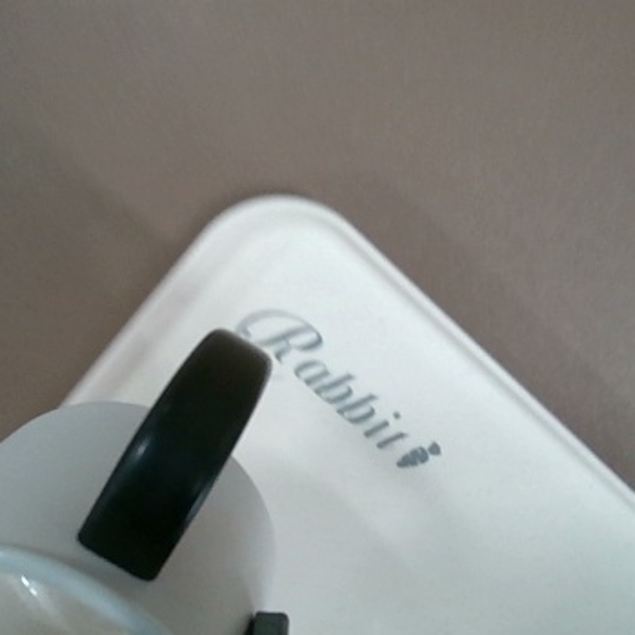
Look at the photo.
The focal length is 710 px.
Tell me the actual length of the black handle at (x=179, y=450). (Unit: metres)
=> Approximately 0.04 metres
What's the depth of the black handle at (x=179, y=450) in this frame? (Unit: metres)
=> Approximately 0.11 metres
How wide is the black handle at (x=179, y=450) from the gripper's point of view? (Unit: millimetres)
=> Approximately 15 millimetres
